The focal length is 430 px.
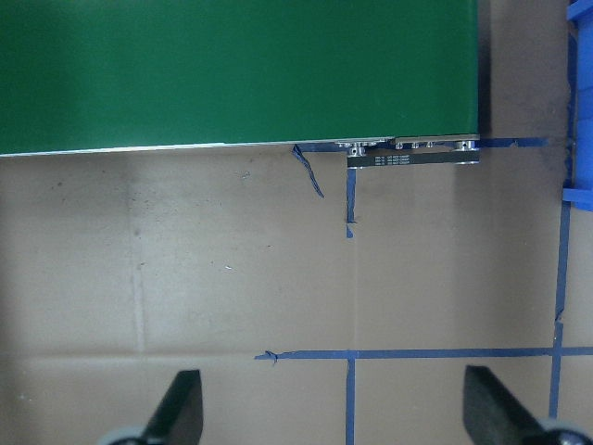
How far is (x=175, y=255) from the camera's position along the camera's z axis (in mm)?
496

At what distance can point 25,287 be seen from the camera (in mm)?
505

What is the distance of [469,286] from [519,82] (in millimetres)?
230

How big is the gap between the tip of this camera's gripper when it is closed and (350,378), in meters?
0.37

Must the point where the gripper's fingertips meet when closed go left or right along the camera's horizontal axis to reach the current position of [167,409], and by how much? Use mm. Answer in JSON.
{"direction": "left", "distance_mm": 48}

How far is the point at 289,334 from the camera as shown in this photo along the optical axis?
19.81 inches

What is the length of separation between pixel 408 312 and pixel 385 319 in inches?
1.04

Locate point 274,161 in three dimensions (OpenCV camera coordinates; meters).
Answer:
(-0.026, -0.068, 0.480)

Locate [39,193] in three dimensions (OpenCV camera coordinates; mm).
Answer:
(-296, -33, 491)

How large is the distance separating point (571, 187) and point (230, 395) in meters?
0.46

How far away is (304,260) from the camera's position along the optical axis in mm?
493

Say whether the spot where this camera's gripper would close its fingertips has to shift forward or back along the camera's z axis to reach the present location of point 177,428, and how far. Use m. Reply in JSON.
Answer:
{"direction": "back", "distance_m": 0.043}

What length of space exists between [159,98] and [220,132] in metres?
0.07

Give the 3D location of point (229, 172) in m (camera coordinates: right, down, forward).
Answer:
(-0.077, -0.056, 0.483)

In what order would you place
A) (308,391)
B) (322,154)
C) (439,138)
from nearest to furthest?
(439,138) → (322,154) → (308,391)

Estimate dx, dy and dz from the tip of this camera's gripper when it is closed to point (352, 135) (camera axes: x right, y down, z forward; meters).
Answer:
(0.039, -0.139, 0.243)

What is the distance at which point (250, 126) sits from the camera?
0.41m

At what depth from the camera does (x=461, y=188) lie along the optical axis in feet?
1.57

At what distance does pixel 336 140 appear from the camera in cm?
40.5

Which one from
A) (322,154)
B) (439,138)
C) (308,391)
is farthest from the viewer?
(308,391)

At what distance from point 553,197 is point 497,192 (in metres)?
0.06

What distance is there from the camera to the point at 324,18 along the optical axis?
15.53 inches

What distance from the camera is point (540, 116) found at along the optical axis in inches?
18.36

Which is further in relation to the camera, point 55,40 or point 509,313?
point 509,313

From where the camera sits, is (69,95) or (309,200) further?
(309,200)

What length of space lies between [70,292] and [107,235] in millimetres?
83

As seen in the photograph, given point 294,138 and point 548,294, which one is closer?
point 294,138
